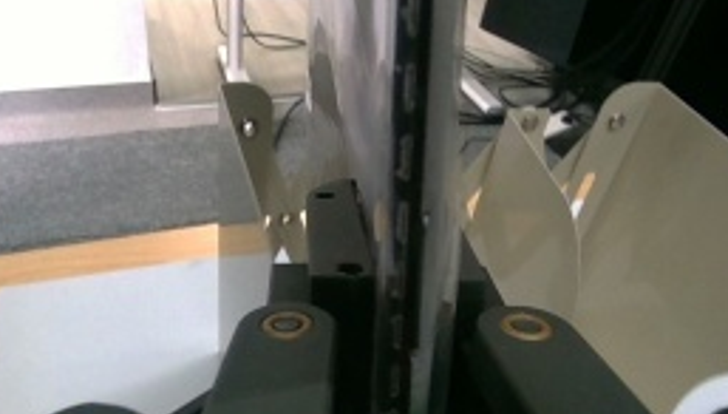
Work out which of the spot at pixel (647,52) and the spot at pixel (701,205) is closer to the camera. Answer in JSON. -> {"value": "spot at pixel (701,205)"}
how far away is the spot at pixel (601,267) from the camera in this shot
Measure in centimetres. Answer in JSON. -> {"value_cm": 35}
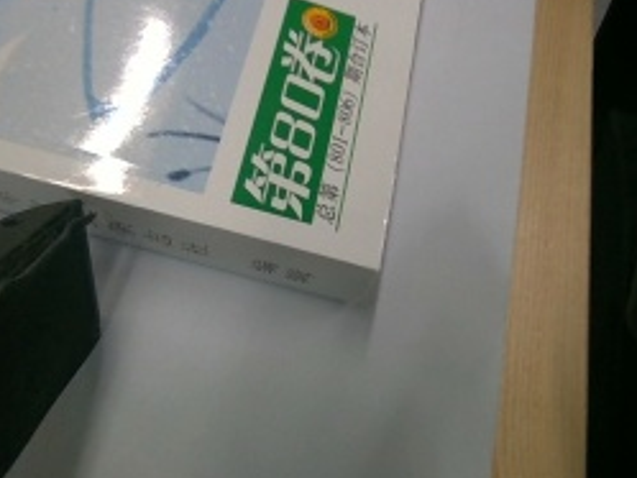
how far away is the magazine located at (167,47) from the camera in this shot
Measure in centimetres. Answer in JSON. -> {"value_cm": 10}
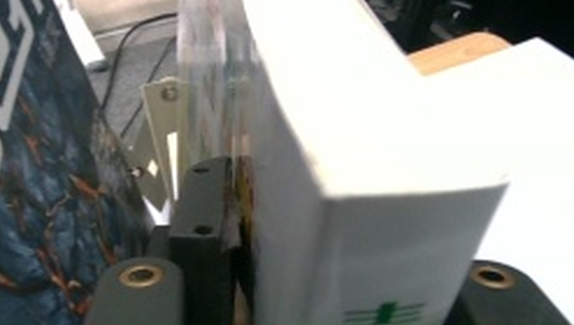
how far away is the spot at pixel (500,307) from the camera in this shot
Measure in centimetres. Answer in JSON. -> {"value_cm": 7}
